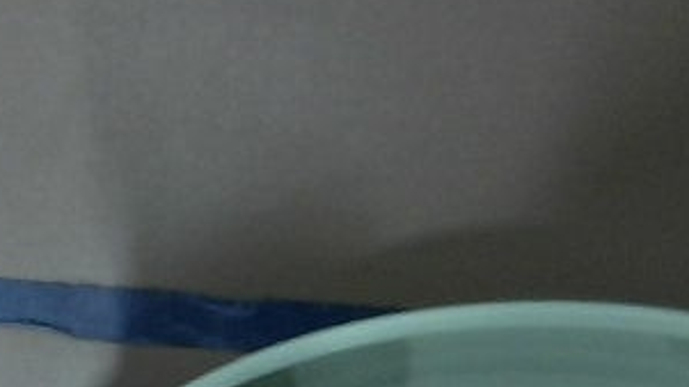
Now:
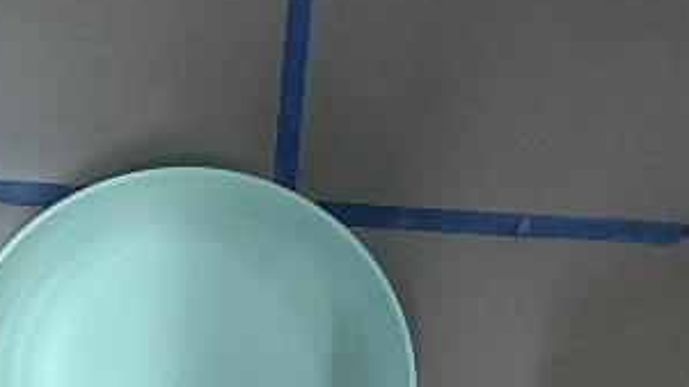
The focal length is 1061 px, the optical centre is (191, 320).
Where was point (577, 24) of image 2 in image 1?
out of view
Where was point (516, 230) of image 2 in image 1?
out of view
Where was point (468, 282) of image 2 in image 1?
out of view
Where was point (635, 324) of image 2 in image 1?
out of view
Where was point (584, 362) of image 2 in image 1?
out of view
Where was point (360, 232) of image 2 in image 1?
out of view
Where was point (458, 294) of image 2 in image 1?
out of view
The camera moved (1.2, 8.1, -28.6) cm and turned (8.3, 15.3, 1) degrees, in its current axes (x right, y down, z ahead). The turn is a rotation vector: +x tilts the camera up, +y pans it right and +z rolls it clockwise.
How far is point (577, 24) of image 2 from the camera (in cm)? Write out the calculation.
In image 1: out of view, so can't triangulate
Depth by eye ≈ 45.4 cm
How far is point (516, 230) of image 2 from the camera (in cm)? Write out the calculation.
In image 1: out of view, so can't triangulate
Depth by eye ≈ 47.1 cm
